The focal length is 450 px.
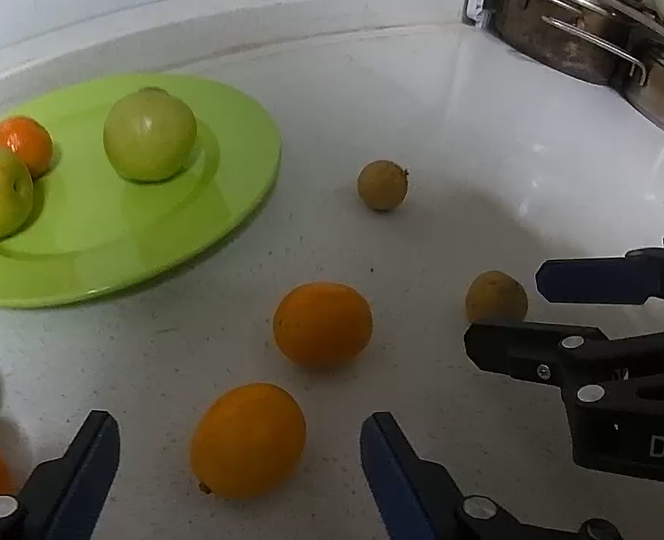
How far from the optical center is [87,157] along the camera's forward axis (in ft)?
0.793

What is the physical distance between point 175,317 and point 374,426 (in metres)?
0.108

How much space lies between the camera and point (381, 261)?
214 mm

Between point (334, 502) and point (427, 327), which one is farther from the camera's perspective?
point (427, 327)

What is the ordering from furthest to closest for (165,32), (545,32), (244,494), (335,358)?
(545,32)
(165,32)
(335,358)
(244,494)

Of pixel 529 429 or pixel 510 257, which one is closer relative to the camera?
pixel 529 429

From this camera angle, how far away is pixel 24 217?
18.7 centimetres

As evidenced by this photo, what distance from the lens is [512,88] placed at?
412 millimetres

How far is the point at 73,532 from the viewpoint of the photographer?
0.197 feet

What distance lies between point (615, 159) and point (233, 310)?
36.8cm

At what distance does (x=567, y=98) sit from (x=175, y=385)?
490 millimetres

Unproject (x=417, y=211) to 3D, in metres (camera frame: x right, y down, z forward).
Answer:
(0.047, -0.032, 0.244)

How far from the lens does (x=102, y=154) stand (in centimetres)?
24.4

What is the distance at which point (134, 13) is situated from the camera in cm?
31.1

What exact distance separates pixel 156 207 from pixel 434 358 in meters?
0.151

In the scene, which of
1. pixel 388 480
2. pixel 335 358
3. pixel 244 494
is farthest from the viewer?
pixel 335 358

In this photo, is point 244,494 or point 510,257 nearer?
point 244,494

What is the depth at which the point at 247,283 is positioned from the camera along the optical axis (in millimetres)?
194

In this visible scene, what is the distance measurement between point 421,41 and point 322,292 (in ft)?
1.416

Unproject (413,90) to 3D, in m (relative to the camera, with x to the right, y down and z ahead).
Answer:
(0.075, -0.153, 0.364)

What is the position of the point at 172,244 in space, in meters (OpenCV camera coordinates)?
(-0.067, -0.011, 0.182)

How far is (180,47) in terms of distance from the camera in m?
0.348

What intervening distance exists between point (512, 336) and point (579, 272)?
0.061 metres
